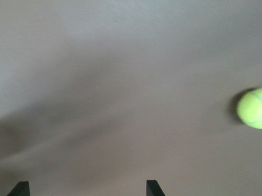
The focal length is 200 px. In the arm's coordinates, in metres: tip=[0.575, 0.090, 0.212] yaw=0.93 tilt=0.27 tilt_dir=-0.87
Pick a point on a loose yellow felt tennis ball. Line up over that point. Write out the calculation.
Loose yellow felt tennis ball: pixel (251, 107)
Going straight down, the gripper lands at: (101, 102)
Offset right in the picture ≈ 0.240 m
Offset up in the picture ≈ 0.007 m (measured in the arm's xy plane; from this camera angle, the point appears below the landing spot)
Picture right, in the arm's axes = (cos(yaw), sin(yaw)) = (cos(0.93), sin(0.93)) = (0.598, 0.802)
Picture up, in the arm's axes = (-sin(yaw), cos(yaw)) = (-0.802, 0.598)
Move = offset right × picture right + offset up × picture up = 0.240 × (0.598, 0.802) + 0.007 × (-0.802, 0.598) = (0.138, 0.197) m
Target = tip + move = (0.575, 0.090) + (0.138, 0.197) = (0.713, 0.287) m
Distance to move = √(0.138² + 0.197²) = 0.241 m
Already lined up (within 0.02 m)? 0.241 ≥ 0.02, so no
